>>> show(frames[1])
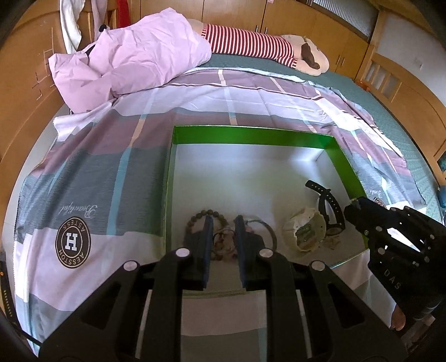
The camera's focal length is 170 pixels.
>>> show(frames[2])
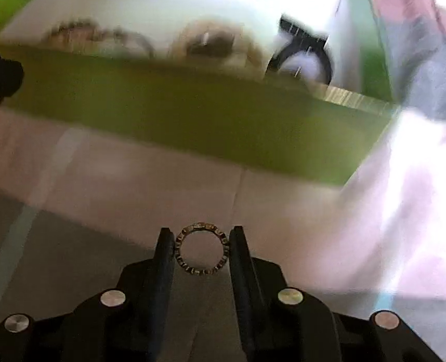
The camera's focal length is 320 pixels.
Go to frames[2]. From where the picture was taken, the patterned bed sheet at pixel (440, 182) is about 18.4 cm away.
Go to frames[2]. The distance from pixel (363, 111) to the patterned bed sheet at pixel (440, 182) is 11.2 cm.
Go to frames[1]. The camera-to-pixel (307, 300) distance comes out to 5.6 cm.
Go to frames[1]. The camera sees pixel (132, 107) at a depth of 35.6 cm.
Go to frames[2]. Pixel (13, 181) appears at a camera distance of 17.2 cm.
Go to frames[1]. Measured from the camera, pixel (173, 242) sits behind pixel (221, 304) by 3.6 cm.
